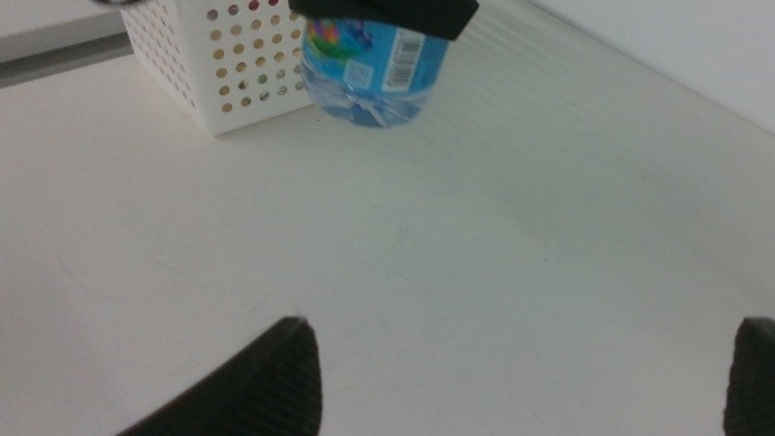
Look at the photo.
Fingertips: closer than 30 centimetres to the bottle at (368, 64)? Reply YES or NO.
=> YES
